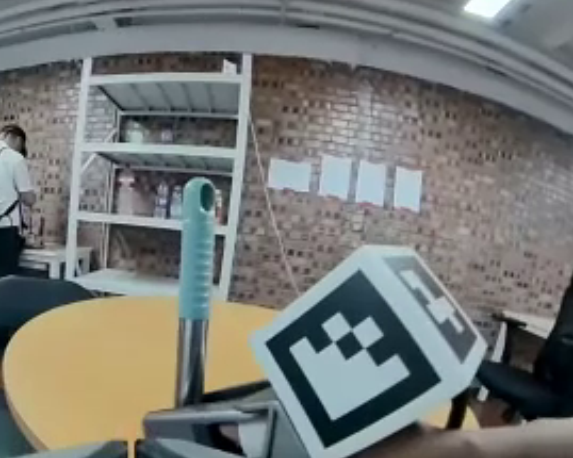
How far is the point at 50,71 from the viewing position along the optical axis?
2.219 meters

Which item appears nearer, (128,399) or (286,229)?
(128,399)

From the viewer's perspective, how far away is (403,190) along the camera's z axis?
2.664m

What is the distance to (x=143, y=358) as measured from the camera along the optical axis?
536 millimetres

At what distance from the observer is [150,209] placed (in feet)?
6.496

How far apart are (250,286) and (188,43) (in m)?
1.975

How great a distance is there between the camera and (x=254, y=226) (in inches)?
97.36

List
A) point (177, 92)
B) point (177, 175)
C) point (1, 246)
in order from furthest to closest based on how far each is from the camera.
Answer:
1. point (177, 175)
2. point (177, 92)
3. point (1, 246)

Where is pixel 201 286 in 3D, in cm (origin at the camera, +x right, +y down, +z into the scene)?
(-5.6, 3.9, 21.3)

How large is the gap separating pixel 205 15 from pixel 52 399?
287.4 cm

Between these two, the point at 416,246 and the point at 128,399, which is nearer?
the point at 128,399

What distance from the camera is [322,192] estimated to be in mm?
2561

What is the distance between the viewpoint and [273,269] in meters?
2.490

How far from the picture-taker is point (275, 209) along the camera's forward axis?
250.0cm

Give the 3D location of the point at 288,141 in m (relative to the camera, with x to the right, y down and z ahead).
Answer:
(0.033, -0.645, 2.526)

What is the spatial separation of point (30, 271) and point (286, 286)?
189.9 cm

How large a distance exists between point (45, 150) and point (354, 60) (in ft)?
8.535

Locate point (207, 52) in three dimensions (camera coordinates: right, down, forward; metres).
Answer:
(-0.513, -1.418, 2.457)

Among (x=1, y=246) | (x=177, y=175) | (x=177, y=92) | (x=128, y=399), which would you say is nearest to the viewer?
(x=128, y=399)

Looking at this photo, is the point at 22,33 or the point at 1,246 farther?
the point at 22,33

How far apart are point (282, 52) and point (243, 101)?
991mm

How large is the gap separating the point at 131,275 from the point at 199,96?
1.337 metres

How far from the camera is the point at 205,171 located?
7.830 feet
